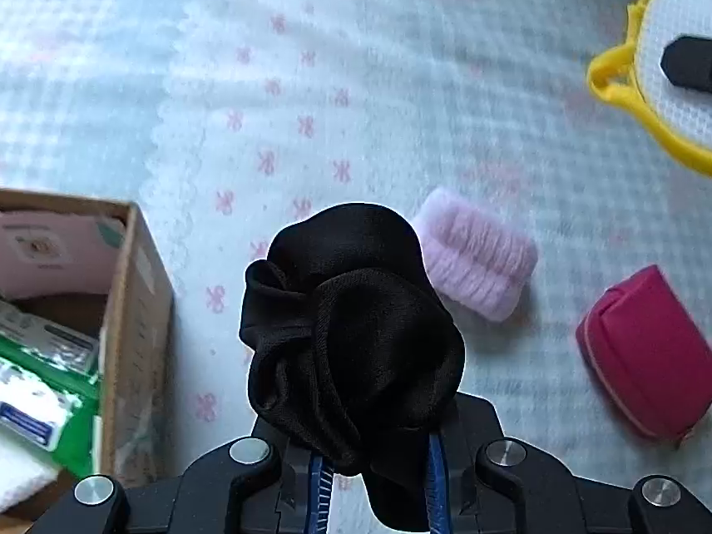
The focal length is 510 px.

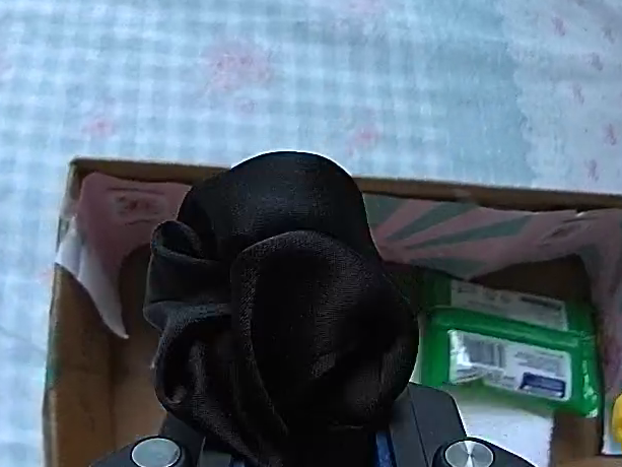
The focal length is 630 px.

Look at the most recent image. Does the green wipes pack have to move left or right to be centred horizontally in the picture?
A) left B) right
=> A
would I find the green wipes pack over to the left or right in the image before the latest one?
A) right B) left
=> B
